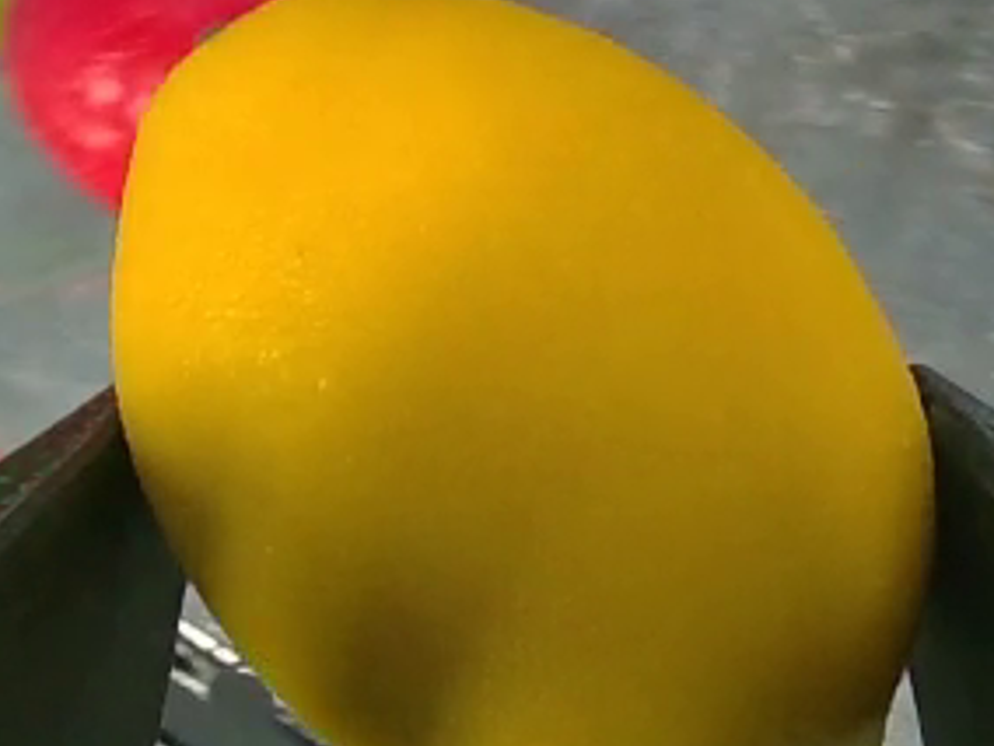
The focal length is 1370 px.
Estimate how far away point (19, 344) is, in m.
0.45
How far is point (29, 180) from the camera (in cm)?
44.2
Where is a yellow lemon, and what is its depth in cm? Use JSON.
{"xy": [523, 408], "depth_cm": 10.6}
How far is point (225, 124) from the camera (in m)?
0.11
